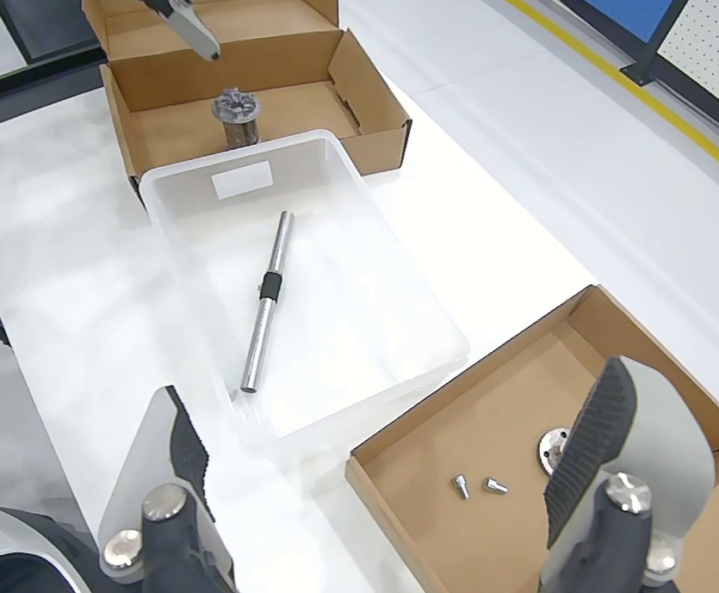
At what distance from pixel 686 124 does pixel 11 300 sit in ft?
7.652

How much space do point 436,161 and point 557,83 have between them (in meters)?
1.611

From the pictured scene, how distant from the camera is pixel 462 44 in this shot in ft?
6.255

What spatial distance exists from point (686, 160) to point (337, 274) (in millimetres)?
1847

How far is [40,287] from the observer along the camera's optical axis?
44.6cm

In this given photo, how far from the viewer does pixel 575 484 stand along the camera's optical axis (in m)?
0.081

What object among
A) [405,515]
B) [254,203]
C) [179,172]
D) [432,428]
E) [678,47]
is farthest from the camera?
[678,47]

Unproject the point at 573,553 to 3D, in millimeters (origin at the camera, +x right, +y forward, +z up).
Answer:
(37, 64, -46)

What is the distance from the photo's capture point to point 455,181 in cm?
56.5

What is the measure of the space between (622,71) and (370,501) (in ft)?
7.671

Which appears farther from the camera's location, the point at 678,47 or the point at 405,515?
the point at 678,47

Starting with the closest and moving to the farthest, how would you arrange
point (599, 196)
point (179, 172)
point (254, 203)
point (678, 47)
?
1. point (179, 172)
2. point (254, 203)
3. point (599, 196)
4. point (678, 47)

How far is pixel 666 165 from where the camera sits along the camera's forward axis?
156.7cm

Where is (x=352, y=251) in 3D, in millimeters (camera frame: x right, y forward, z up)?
(-11, 490, 48)

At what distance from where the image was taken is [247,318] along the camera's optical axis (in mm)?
440

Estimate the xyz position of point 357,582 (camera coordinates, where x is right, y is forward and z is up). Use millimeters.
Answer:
(-4, 312, -232)

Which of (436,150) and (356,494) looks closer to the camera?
(356,494)

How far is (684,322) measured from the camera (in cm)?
119.8

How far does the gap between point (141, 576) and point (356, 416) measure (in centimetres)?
29.9

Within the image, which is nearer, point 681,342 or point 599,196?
point 681,342

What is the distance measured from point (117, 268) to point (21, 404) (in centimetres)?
79.2

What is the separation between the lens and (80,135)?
0.573m

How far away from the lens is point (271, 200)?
0.520 meters
